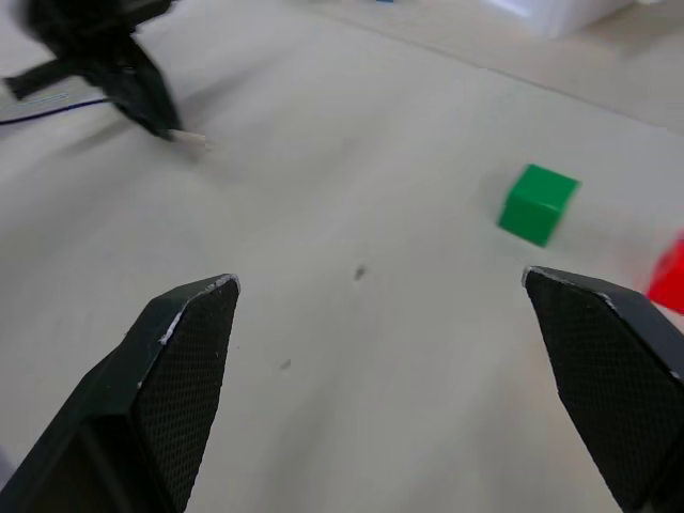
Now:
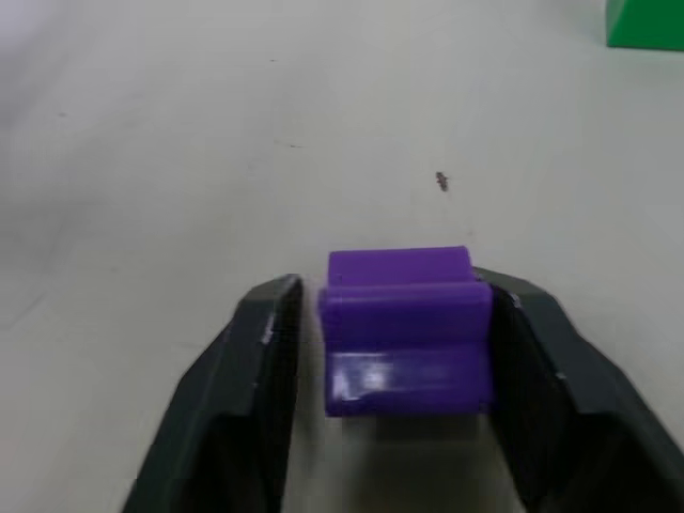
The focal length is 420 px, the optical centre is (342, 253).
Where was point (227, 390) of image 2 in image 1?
on the gripper
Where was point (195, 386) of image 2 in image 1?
on the gripper
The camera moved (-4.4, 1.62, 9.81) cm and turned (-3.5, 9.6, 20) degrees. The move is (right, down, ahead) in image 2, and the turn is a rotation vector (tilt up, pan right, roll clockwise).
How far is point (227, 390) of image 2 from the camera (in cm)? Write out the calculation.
Same point in image 1: it moves with the camera, so can't triangulate
Depth by eye ~ 6.1 cm
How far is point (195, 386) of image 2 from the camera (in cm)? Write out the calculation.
Same point in image 1: it moves with the camera, so can't triangulate
Depth by eye ~ 6.3 cm
